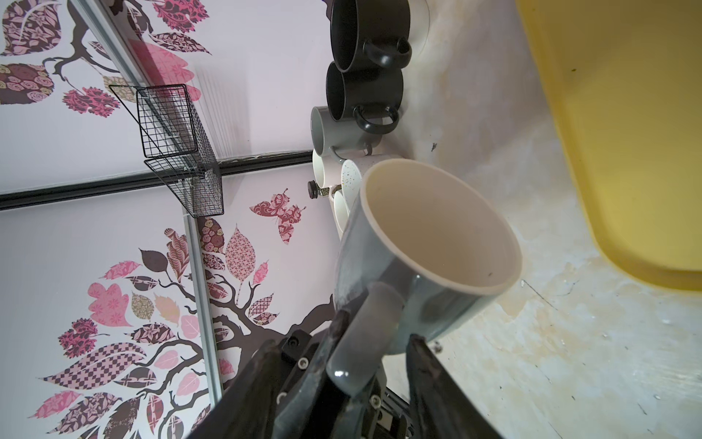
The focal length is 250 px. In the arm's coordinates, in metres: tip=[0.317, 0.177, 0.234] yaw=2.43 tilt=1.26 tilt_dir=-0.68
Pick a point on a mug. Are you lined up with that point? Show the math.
Mug: pixel (364, 95)
Going straight down, the gripper lands at: (665, 238)
Offset right in the picture ≈ -0.294 m
Offset up in the picture ≈ 0.055 m
Picture right, in the arm's axes = (cos(yaw), sin(yaw)) = (cos(2.43), sin(2.43)) = (-0.757, 0.653)
Picture up, in the arm's axes = (-sin(yaw), cos(yaw)) = (-0.653, -0.757)
Move = offset right × picture right + offset up × picture up = -0.294 × (-0.757, 0.653) + 0.055 × (-0.653, -0.757) = (0.187, -0.234) m
New position = tip + move = (0.317, 0.177) + (0.187, -0.234) = (0.504, -0.057) m
Length of the move = √(0.187² + (-0.234)²) = 0.300 m
Lined up (within 0.02 m)? 0.300 ≥ 0.02, so no
